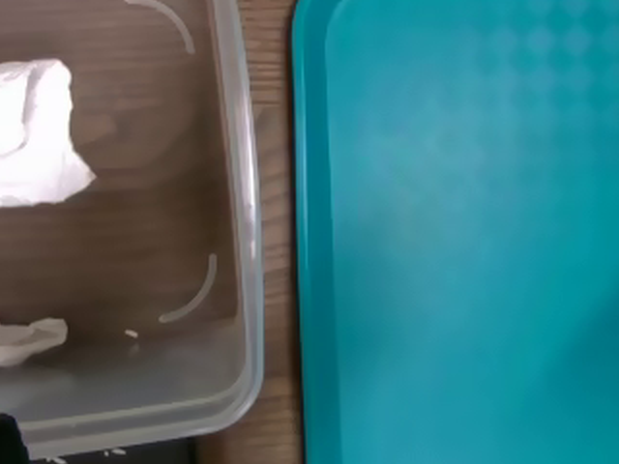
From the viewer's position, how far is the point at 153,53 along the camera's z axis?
0.923ft

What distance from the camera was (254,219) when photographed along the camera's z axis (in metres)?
0.187

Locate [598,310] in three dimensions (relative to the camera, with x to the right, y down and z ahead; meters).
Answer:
(0.137, 0.037, 0.293)

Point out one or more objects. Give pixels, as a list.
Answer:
- clear tub (221, 169)

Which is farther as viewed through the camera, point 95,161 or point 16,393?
point 95,161

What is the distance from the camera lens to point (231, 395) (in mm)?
191

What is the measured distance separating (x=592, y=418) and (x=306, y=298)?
150 mm

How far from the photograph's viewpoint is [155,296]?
0.284 m

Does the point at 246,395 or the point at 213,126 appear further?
the point at 213,126

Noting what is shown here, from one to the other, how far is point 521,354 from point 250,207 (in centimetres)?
17.0

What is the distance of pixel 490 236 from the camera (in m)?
0.290

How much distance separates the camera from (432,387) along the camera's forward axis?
0.292 meters

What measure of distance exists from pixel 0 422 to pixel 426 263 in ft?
0.728

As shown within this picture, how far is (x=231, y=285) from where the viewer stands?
0.936 feet

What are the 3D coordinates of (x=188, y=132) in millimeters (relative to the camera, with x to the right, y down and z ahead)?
(-54, -45, 283)

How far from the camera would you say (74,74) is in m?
0.281

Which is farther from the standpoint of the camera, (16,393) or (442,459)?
(442,459)

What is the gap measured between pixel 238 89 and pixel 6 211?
0.152 m
